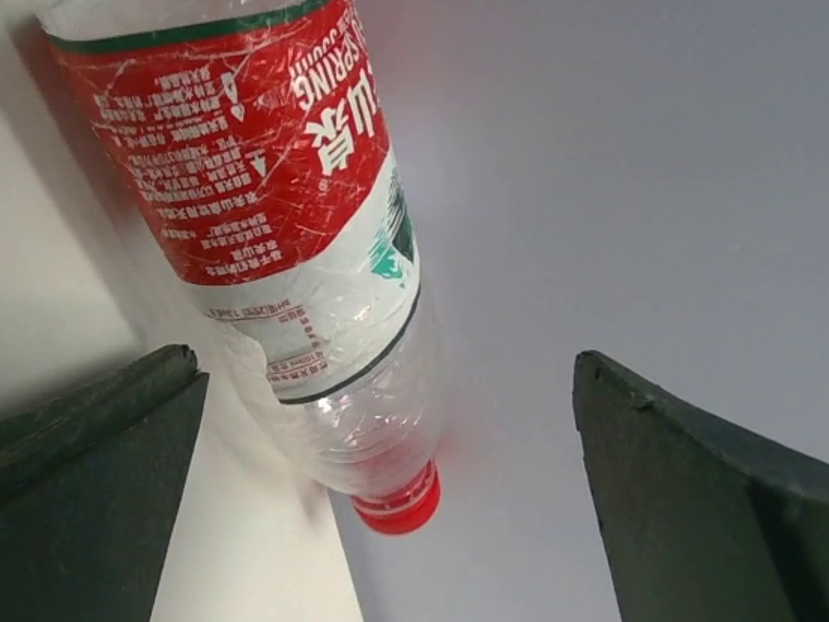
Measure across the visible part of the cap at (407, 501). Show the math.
True size ≈ 2.8 cm
Endpoints: (365, 521), (440, 487)
Size in the image = √((440 − 365)² + (521 − 487)²) = 82 px
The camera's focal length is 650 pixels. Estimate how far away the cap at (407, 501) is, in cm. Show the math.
Depth = focal length × true size / size in the image = 650 × 2.8 / 82 = 22.2 cm
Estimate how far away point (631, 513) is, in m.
0.107
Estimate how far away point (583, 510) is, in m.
0.228
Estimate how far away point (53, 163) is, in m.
0.122
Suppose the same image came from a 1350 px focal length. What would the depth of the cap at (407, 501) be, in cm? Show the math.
Depth = focal length × true size / size in the image = 1350 × 2.8 / 82 = 46.1 cm
